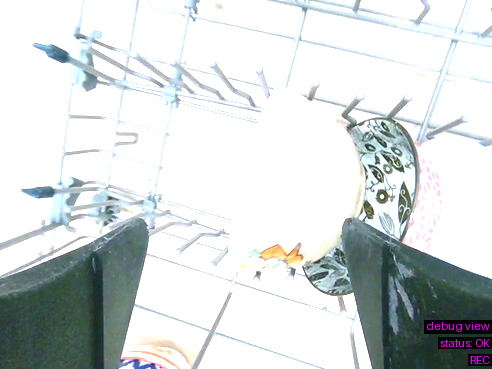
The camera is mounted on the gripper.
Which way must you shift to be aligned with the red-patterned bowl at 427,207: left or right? Right.
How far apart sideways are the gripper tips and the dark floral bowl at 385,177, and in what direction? 7.1 centimeters right.
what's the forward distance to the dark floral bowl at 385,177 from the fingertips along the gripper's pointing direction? 2.9 centimeters.
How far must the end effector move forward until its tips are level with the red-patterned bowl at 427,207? 1.5 centimeters.
